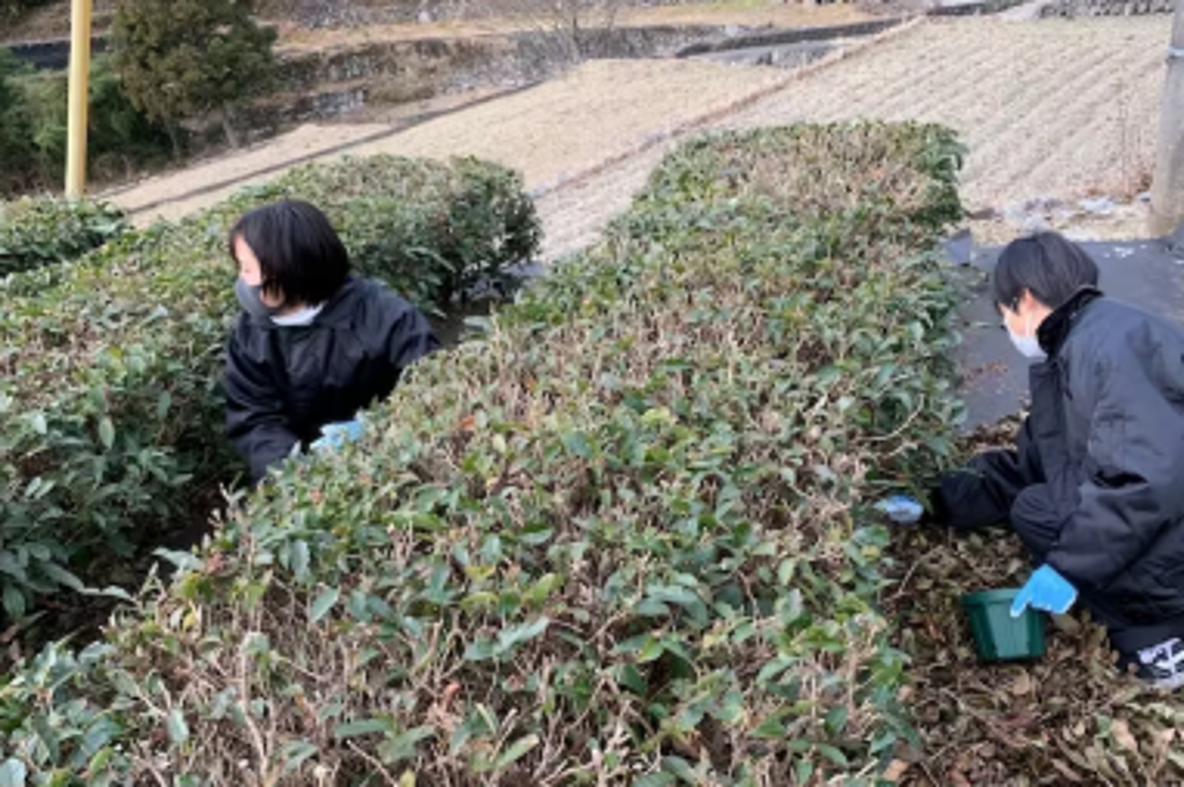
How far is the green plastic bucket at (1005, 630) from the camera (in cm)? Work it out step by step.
Opposite edges: (967, 619), (1047, 619)
True span ~ 17.4 cm
Span in the image = 1047 - 967 = 80 px
Focal length ~ 1170 px
Distance from the camera = focal length * true span / span in the image = 1170 * 17.4 / 80 = 254.5 cm
